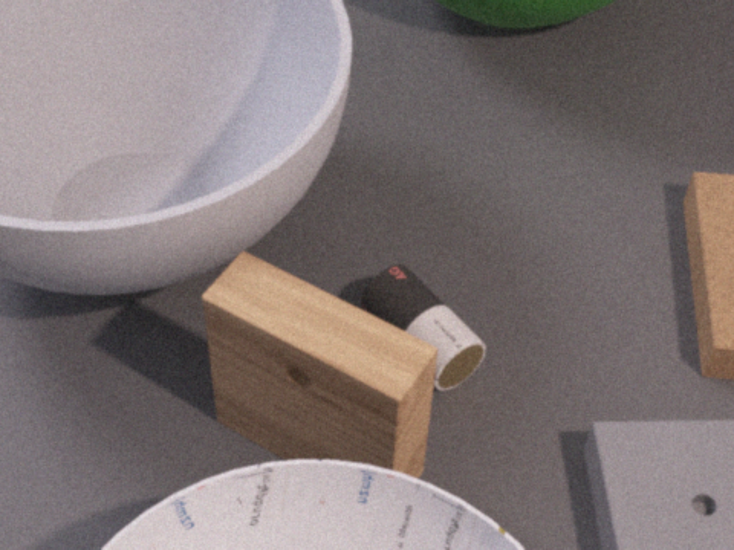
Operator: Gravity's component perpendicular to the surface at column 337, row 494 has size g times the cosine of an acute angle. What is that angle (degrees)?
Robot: 73
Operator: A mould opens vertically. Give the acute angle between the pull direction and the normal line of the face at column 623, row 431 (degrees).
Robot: 0
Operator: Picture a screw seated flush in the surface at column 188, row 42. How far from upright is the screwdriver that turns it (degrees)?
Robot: 51
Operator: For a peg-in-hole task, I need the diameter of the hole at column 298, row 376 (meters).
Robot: 0.01
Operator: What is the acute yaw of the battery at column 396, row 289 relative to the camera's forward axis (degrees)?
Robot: 39
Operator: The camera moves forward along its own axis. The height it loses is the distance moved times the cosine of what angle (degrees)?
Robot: 40
